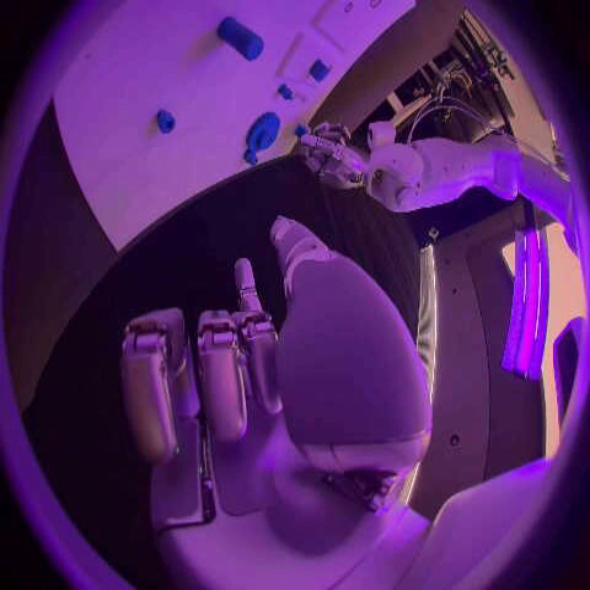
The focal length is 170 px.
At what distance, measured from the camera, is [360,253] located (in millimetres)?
1078

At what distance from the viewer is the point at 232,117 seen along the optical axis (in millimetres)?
149

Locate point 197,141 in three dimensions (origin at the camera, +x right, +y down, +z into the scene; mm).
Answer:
(-106, -139, 140)

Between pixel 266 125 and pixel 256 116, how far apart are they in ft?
0.067

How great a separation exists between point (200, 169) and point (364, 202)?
58.11 inches

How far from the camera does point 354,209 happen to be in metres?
1.178

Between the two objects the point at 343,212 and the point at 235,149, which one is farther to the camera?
the point at 343,212

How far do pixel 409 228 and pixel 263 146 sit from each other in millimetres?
2674

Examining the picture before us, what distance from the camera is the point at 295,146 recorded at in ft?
1.136

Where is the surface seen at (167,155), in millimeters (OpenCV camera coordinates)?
(-127, -116, 120)

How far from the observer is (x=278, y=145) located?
28.8 centimetres

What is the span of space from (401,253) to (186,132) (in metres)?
1.985

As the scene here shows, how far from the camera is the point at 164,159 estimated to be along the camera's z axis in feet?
0.392

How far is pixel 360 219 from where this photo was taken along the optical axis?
1.195 m

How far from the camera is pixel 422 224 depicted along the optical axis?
2.010 meters

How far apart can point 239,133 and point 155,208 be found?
0.139 meters

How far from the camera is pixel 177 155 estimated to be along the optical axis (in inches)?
5.18

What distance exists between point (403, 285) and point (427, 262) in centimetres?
101.8

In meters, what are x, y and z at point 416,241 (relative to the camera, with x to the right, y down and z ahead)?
(1.947, -0.660, 2.083)
